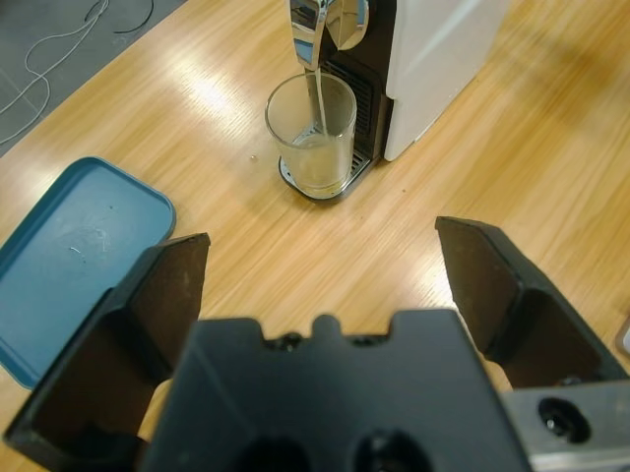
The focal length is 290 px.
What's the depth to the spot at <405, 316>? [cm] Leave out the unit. 5.7
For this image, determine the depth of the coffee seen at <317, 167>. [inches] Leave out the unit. 10.2
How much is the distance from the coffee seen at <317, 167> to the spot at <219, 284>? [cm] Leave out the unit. 16.0
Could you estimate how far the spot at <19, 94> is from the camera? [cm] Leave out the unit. 148.5
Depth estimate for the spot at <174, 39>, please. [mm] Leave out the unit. 415
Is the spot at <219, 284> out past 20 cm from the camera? Yes.
